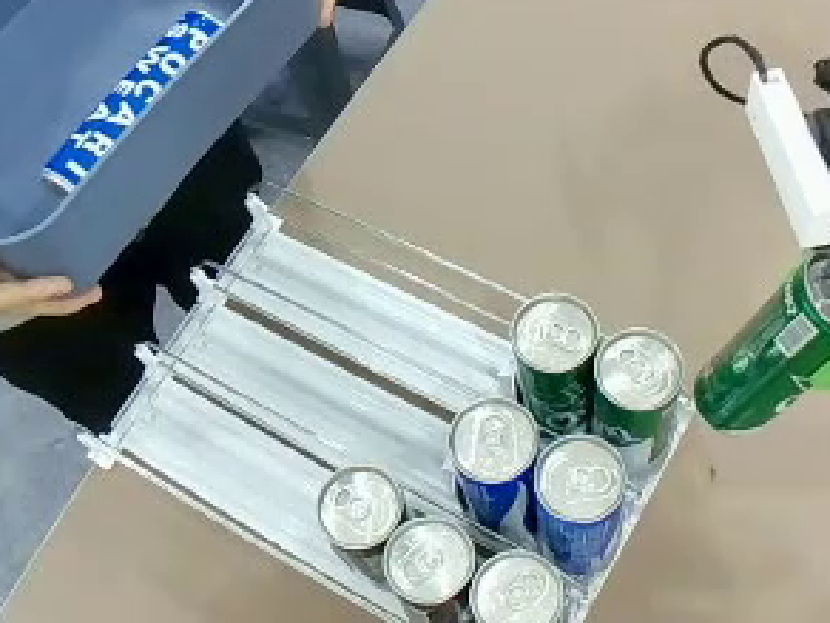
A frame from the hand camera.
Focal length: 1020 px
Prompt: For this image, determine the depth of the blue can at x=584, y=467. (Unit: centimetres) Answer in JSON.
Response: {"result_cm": 56.1}

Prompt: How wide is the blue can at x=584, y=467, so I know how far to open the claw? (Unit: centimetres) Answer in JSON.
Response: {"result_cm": 4.7}

